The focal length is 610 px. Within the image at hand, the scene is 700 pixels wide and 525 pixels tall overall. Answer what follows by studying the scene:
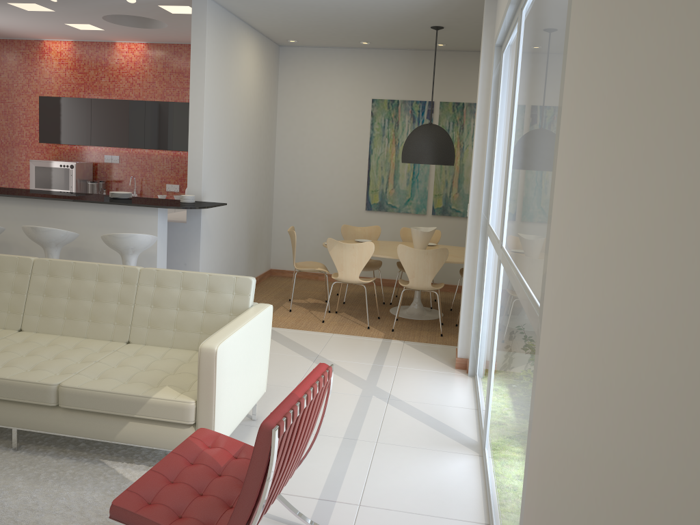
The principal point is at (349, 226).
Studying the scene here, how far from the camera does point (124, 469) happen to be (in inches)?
127

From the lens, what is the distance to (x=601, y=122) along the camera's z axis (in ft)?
3.49

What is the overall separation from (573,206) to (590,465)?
0.51 metres

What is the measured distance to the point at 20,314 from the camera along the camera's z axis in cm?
408

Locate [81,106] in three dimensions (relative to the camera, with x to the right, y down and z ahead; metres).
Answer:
(-3.75, -1.68, 8.47)

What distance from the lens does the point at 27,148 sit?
9.07m

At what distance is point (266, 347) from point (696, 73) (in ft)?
11.6

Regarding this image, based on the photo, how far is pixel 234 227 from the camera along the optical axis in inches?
277

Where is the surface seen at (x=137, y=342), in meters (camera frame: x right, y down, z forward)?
(-1.38, 0.75, 3.93)

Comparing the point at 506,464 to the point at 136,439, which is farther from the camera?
the point at 136,439

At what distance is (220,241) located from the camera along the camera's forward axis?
6633mm

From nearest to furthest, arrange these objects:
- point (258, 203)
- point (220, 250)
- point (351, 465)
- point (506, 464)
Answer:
point (506, 464) < point (351, 465) < point (220, 250) < point (258, 203)

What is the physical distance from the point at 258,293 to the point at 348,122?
260 centimetres

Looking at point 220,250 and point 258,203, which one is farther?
point 258,203

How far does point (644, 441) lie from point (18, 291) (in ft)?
14.1

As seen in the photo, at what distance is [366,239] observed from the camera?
747 centimetres

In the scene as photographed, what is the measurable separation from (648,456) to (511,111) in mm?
2919

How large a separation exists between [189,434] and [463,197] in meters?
5.63

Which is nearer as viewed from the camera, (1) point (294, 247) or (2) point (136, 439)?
(2) point (136, 439)

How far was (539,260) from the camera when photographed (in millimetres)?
2075

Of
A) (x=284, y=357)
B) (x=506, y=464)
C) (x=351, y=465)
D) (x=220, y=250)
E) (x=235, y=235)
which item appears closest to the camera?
(x=506, y=464)

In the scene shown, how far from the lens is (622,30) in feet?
3.18

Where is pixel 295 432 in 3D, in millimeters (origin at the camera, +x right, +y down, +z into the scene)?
(-209, 791, 2327)
